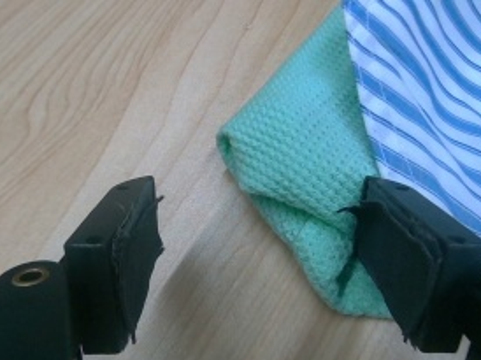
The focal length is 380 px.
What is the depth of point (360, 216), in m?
0.090
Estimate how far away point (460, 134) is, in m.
0.107
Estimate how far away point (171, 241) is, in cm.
11.9
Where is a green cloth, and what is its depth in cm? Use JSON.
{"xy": [299, 202], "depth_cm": 9.4}
